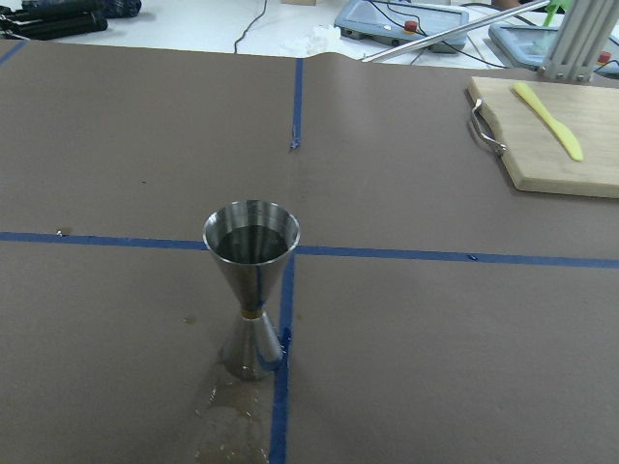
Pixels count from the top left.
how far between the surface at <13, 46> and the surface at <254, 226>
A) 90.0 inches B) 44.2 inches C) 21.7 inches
C) 21.7 inches
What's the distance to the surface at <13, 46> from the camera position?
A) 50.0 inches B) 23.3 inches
B) 23.3 inches
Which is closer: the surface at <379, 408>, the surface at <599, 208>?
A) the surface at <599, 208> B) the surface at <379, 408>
B) the surface at <379, 408>
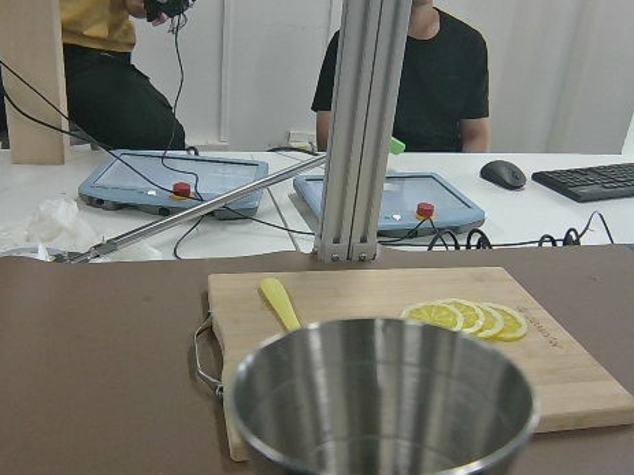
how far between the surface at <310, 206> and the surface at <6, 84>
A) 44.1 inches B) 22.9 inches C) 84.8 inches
B) 22.9 inches
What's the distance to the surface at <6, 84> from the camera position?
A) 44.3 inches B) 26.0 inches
A) 44.3 inches
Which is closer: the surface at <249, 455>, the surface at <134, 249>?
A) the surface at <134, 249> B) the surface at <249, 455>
B) the surface at <249, 455>
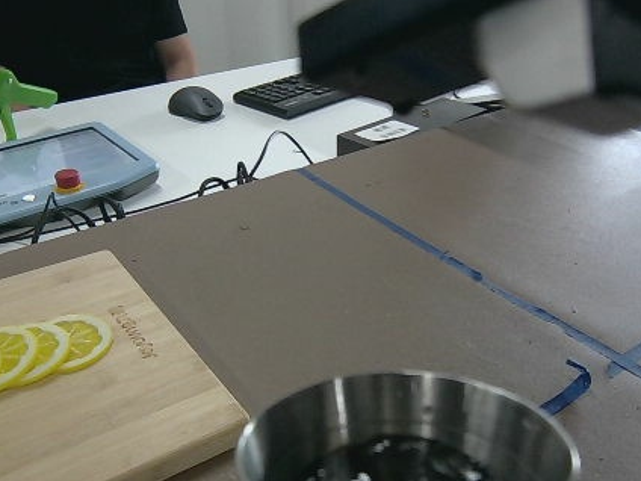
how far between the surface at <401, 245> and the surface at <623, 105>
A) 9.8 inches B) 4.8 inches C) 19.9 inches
C) 19.9 inches
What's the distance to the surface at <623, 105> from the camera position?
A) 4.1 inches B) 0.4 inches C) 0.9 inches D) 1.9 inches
A) 4.1 inches
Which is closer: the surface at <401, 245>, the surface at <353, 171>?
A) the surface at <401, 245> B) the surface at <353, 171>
A) the surface at <401, 245>
